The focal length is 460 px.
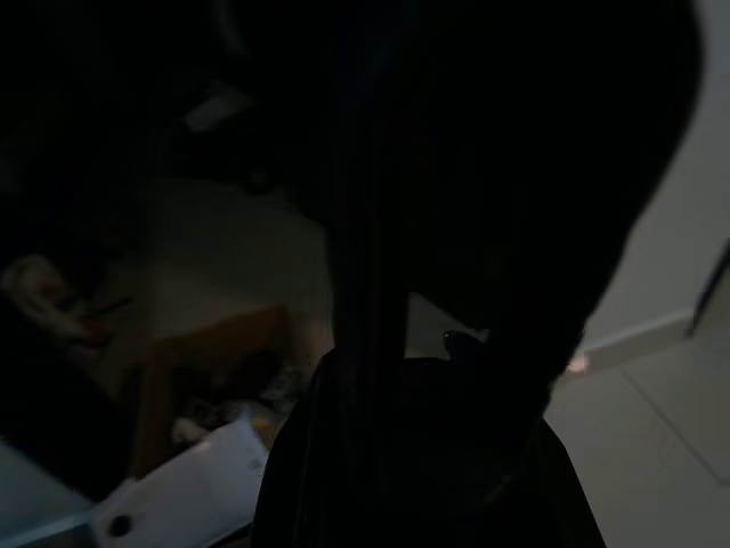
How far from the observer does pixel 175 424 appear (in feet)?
2.240

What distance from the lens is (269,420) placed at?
24.19 inches

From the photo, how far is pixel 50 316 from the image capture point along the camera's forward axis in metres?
0.834

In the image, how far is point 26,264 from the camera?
832mm

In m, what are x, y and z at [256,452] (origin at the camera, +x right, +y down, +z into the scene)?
(-0.130, 0.230, 0.584)

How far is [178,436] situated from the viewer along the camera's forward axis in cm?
63.6

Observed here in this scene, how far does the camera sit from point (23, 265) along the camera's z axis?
0.825 m

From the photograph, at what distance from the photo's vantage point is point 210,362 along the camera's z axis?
2.523 feet

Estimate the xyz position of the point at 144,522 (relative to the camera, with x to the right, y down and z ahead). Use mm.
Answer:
(-238, 280, 514)

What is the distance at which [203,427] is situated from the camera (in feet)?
2.105

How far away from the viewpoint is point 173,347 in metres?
0.740

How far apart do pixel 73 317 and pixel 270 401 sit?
0.460 meters

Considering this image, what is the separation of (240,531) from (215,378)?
0.980 ft

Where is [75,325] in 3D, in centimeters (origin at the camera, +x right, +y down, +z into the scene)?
(-52.8, 10.3, 86.4)
